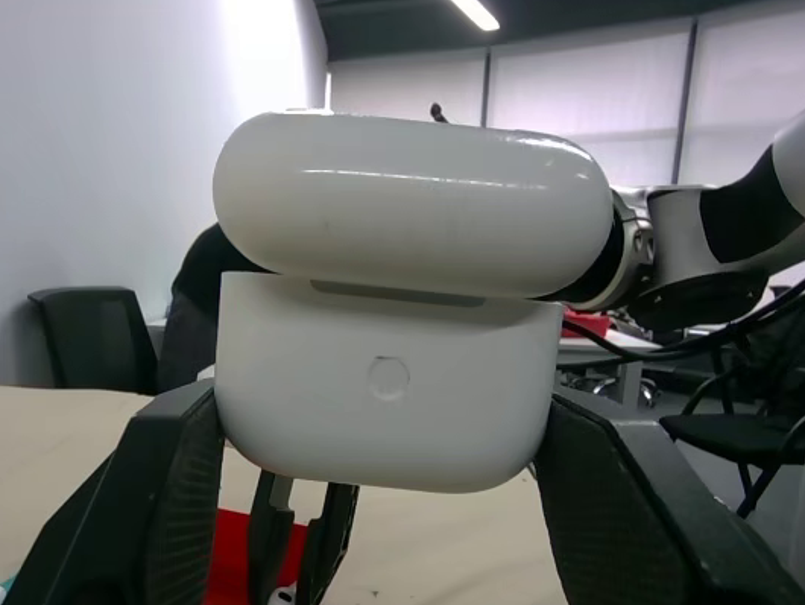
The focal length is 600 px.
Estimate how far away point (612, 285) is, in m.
0.338
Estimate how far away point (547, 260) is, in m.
0.076
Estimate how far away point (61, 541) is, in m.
0.064
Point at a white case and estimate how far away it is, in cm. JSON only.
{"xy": [398, 323], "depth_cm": 8.6}
